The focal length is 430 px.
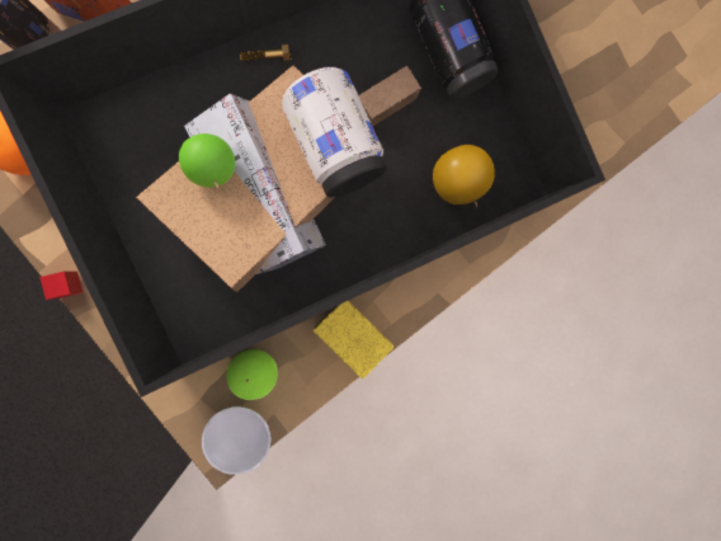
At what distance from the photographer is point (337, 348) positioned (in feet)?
1.898

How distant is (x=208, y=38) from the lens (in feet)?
1.903

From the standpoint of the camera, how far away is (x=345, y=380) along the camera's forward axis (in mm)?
610

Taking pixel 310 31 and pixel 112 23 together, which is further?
pixel 310 31

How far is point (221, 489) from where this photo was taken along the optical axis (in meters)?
1.180

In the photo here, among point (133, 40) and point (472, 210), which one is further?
point (472, 210)

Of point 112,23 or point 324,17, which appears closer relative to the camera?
point 112,23

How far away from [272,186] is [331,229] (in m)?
0.124

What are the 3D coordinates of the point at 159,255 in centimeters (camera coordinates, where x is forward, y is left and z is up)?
(59.3, 27.7, 1.9)

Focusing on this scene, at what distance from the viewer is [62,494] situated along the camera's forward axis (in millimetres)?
677

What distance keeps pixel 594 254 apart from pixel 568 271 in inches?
3.82

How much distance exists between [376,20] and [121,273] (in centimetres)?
49.3

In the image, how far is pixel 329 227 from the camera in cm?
60.9

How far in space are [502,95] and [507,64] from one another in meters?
0.049

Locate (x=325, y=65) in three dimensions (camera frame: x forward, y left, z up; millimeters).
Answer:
(613, 49, 291)

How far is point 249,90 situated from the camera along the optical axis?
605 mm

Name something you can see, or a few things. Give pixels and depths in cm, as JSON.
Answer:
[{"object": "sponge", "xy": [353, 338], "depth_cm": 58.0}, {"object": "bowl", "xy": [236, 440], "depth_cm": 59.4}, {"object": "block", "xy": [61, 285], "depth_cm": 55.8}, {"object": "box", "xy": [390, 95], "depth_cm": 58.0}]

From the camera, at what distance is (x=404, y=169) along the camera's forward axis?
61.8cm
